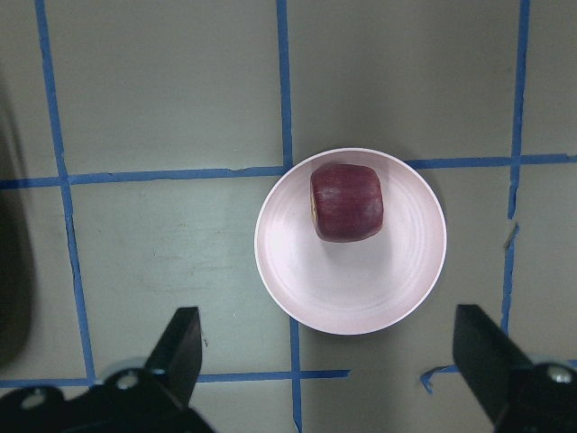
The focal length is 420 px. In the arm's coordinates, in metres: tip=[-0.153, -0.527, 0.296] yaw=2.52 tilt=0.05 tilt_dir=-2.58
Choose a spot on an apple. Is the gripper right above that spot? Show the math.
Apple: pixel (347, 200)
Where the gripper would land: (308, 207)
Error right in the image ≈ 0.034 m
Error up in the image ≈ 0.014 m
Image right, in the arm's axes = (cos(yaw), sin(yaw)) = (cos(2.52), sin(2.52)) = (-0.813, 0.582)
Image up, in the arm's axes = (-sin(yaw), cos(yaw)) = (-0.582, -0.813)
Move = error right · image right + error up · image up = 0.034 · (-0.813, 0.582) + 0.014 · (-0.582, -0.813) = (-0.036, 0.008) m
Target = tip + move = (-0.153, -0.527) + (-0.036, 0.008) = (-0.189, -0.519) m
Length of the move = √((-0.036)² + 0.008²) = 0.037 m
Lined up (within 0.02 m)? 0.037 ≥ 0.02, so no
